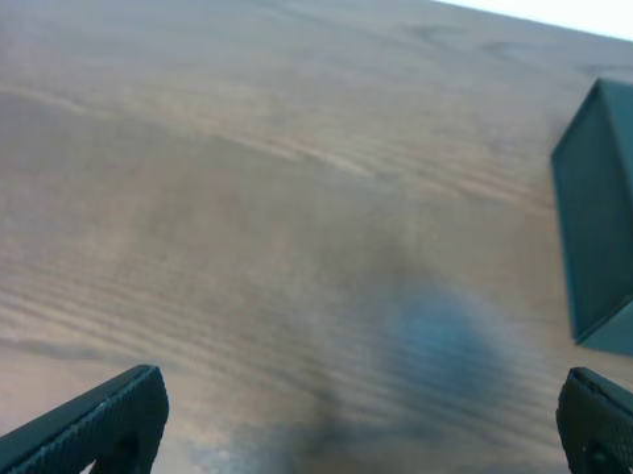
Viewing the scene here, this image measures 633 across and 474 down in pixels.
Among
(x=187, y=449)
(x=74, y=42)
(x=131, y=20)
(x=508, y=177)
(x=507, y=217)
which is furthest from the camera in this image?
(x=131, y=20)

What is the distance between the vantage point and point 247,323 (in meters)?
0.261

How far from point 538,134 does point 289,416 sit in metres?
0.330

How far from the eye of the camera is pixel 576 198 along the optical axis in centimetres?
29.7

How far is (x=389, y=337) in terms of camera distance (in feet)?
0.843

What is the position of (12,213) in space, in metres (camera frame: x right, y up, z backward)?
(-0.202, 0.015, -0.306)

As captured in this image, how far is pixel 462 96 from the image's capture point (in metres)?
0.412

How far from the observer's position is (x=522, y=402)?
0.767 feet

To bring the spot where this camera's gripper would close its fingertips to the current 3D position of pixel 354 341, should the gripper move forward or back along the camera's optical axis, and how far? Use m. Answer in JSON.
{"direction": "forward", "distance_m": 0.160}

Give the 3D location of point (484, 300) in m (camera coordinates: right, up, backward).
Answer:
(0.111, -0.042, -0.273)

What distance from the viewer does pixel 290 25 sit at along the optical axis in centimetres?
47.7

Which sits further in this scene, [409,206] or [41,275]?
[409,206]

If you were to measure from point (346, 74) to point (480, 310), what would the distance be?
0.271 metres

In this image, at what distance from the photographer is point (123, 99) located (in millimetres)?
384

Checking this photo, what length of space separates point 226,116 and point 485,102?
0.813 feet

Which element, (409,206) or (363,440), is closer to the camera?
(363,440)

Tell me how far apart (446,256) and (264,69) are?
0.854 ft

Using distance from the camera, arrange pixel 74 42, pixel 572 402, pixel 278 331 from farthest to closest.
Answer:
pixel 74 42 > pixel 278 331 > pixel 572 402

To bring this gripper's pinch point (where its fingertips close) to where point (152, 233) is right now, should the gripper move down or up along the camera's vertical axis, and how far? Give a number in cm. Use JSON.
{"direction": "up", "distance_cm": 3.6}

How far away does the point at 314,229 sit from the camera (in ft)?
1.000

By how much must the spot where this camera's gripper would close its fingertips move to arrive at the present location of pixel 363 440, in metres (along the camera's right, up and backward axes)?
(0.016, -0.073, -0.128)

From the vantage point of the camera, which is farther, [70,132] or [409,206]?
[70,132]

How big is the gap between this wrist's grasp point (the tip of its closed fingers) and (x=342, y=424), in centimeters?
14.8

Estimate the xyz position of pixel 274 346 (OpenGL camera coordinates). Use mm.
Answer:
(-23, -64, -252)

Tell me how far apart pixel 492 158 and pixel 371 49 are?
19.1 cm

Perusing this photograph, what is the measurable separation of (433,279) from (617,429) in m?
0.214

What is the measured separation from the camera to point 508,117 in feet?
1.295
